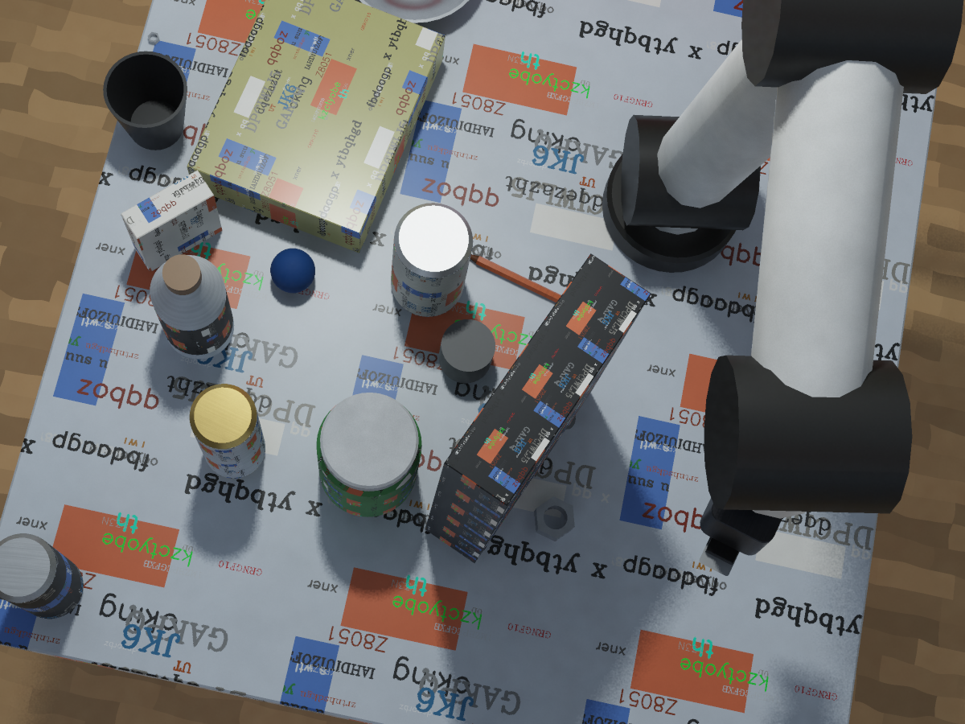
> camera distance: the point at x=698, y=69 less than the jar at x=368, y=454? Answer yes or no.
No
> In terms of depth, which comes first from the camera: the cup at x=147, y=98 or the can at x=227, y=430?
The can
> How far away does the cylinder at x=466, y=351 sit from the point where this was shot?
About 4.5 feet
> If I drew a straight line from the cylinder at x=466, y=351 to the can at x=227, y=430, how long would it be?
About 0.8 feet
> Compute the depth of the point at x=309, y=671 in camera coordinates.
About 4.4 feet
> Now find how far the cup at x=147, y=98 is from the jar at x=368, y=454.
About 1.4 feet
